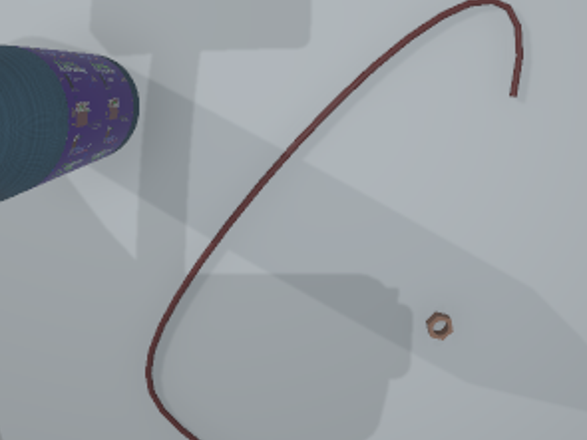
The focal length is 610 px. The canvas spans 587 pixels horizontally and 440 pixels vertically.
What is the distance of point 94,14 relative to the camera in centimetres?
36.0

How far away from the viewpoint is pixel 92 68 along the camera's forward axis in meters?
0.303

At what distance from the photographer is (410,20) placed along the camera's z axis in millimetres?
359

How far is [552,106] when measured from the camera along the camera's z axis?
37.0 centimetres

